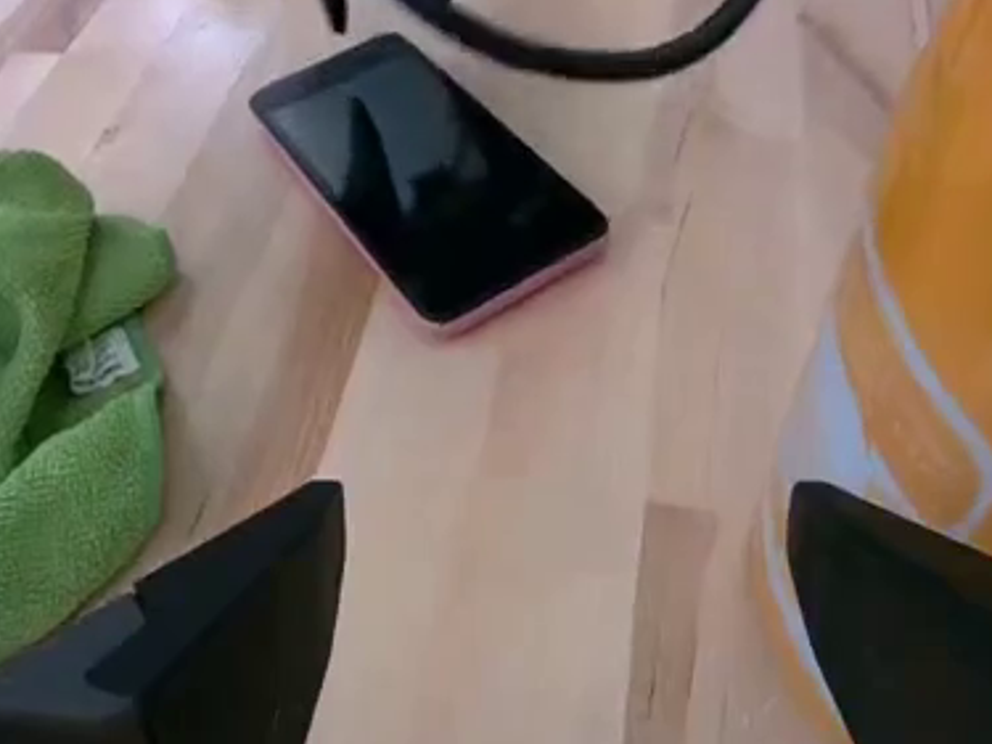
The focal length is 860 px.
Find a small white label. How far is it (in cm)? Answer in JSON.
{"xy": [101, 361], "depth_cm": 27.5}
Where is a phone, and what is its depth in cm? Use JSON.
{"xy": [472, 226], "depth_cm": 29.7}
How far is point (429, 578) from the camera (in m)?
0.230
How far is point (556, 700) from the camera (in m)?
0.209
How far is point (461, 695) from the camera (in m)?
0.212
